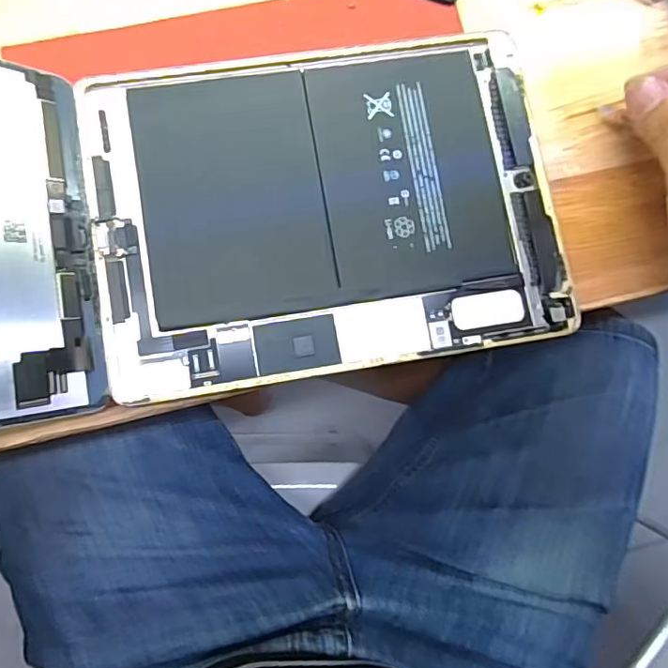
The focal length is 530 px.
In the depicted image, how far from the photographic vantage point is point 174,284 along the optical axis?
0.254m

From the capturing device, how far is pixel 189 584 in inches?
15.52

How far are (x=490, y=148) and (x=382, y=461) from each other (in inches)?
13.09

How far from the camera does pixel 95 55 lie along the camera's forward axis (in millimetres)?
256

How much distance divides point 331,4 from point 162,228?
0.158 metres

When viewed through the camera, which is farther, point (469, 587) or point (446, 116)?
point (469, 587)

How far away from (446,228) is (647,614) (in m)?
0.536

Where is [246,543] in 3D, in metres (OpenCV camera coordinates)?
(-0.071, 0.162, 0.415)

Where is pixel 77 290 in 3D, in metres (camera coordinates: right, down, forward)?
(-0.119, -0.020, 0.229)

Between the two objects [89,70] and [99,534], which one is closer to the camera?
[89,70]

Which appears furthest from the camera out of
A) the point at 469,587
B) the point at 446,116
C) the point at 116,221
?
the point at 469,587

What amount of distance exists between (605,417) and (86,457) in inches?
16.26

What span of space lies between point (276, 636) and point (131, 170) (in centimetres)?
34.1

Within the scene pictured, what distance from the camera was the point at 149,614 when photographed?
1.269ft

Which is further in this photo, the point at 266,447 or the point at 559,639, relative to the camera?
the point at 266,447

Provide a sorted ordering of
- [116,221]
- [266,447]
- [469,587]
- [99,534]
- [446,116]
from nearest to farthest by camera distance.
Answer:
[116,221], [446,116], [99,534], [469,587], [266,447]

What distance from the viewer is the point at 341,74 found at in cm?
28.1

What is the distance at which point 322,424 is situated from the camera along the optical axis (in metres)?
1.009

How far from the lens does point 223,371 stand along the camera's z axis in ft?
0.842

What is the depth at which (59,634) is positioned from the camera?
380 mm

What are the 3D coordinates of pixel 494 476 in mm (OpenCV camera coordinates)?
(128, 117, 478)

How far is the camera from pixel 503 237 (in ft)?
0.955

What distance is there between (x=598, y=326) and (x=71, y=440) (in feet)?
1.492
